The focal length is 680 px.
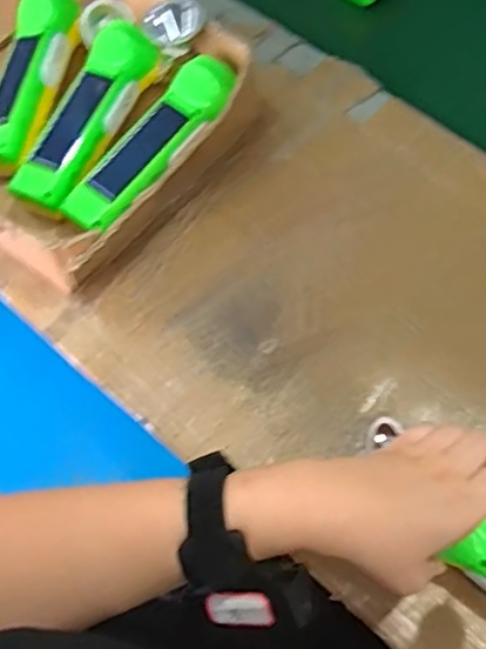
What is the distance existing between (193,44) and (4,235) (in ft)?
0.67

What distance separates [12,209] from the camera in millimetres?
553

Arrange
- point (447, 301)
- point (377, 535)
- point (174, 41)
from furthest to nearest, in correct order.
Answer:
1. point (174, 41)
2. point (447, 301)
3. point (377, 535)

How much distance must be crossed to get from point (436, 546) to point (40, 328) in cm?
32.5

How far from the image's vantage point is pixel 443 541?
0.35 m

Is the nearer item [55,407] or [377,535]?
[377,535]

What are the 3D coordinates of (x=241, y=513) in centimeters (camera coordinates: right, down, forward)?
(0.0, 9.5, 34.1)

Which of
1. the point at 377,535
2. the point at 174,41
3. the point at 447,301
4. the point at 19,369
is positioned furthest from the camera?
the point at 19,369

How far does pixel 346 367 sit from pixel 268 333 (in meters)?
0.06

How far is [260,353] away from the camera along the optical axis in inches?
19.31

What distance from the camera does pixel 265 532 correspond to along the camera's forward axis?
1.117 feet

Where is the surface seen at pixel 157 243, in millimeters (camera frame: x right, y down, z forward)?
(-64, -62, 540)

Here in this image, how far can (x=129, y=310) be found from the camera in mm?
519

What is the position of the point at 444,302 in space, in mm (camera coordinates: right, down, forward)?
(150, -16, 492)

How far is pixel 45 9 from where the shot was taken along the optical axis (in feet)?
1.91

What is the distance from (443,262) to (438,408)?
0.378 ft

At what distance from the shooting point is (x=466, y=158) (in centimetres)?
53.4

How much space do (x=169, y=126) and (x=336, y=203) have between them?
13.9 cm

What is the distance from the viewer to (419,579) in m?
0.35

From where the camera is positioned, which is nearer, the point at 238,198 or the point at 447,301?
the point at 447,301

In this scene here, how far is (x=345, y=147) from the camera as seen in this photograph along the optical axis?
55.6 cm

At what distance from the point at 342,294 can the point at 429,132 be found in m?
0.17
